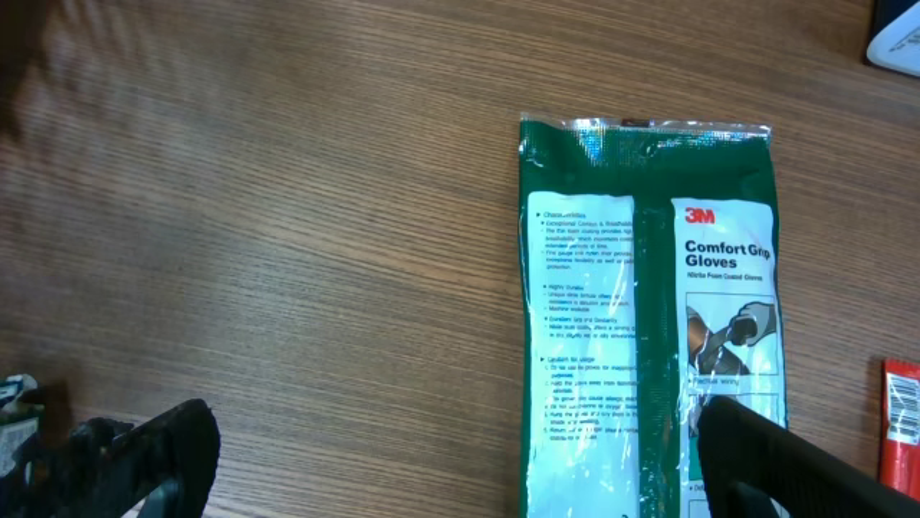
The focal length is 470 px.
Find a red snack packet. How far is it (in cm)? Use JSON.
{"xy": [899, 475], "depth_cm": 22.8}
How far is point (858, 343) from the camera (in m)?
0.242
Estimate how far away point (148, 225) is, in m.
0.230
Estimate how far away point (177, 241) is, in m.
0.229
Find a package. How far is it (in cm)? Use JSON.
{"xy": [650, 223], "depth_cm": 23.0}
